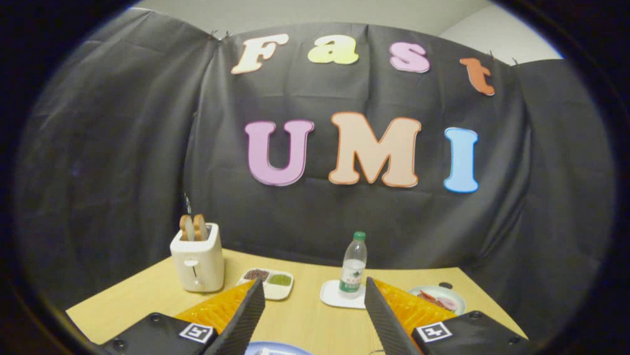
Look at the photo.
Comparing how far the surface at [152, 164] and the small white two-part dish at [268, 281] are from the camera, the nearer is the small white two-part dish at [268, 281].
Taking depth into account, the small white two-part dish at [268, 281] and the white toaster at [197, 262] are 219 mm apart.
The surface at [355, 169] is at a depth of 731 mm.
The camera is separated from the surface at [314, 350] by 266 mm.
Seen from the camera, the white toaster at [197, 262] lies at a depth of 410 mm.
